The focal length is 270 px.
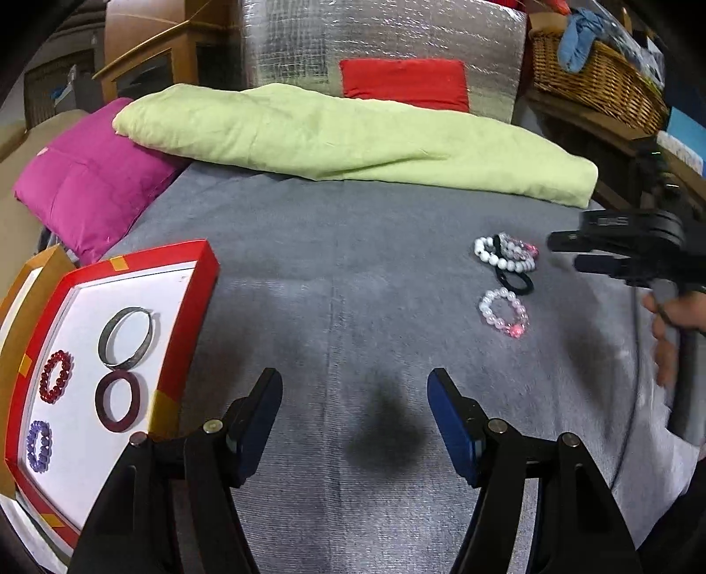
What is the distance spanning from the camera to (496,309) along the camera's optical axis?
20.2 centimetres

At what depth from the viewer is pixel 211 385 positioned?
0.16 metres

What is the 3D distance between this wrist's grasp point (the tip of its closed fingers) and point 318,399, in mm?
40

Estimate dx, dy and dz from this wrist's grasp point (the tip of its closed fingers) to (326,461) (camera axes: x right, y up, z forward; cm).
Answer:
(-1.4, -5.2, 0.0)

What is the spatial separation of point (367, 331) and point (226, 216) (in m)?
0.23

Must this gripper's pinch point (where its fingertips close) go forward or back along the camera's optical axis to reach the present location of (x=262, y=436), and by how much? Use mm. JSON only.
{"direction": "back", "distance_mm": 47}

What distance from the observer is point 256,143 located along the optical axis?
31.3 centimetres

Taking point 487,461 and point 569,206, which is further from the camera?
point 569,206

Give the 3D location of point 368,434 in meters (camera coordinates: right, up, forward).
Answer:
(0.009, -0.075, 0.141)

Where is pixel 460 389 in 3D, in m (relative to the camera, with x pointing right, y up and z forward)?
(0.069, -0.055, 0.158)

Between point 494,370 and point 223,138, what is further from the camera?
point 223,138

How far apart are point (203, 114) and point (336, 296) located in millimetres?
344

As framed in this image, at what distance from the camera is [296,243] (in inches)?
10.20

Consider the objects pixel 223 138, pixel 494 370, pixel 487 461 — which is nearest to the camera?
pixel 487 461

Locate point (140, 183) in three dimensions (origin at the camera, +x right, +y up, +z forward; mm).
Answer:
(-346, 194, 307)

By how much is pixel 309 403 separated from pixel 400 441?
0.192ft

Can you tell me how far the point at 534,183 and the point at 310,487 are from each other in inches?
19.41

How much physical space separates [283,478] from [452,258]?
228 millimetres

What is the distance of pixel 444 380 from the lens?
0.10m

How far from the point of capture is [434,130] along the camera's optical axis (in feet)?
1.18

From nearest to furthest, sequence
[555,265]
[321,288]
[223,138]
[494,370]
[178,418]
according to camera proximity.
1. [178,418]
2. [494,370]
3. [321,288]
4. [555,265]
5. [223,138]

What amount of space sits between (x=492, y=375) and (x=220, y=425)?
6.49 inches

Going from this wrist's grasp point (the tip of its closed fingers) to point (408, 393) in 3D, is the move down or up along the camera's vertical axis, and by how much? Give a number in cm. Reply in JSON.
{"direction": "down", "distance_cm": 2.1}

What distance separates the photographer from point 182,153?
1.018 ft

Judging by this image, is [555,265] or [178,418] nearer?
[178,418]

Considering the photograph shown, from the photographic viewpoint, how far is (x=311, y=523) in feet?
0.35

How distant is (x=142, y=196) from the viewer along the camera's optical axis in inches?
12.51
